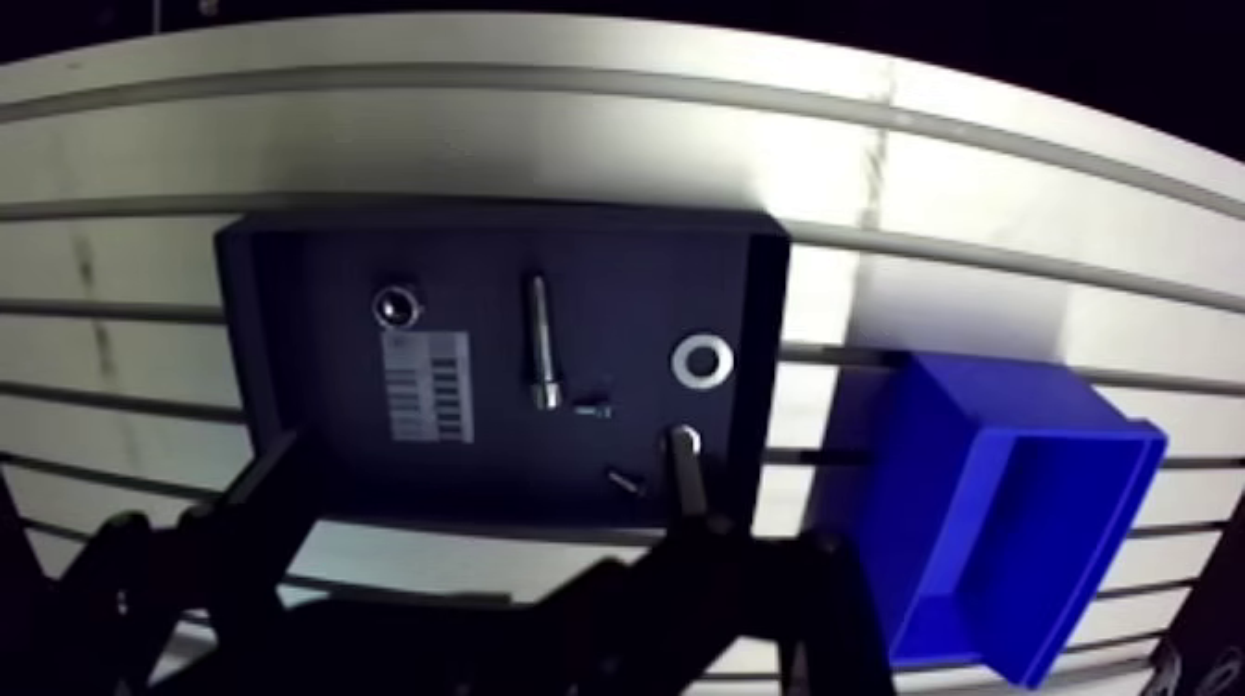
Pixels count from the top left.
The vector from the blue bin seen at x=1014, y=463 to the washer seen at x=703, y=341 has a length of 18 centimeters.
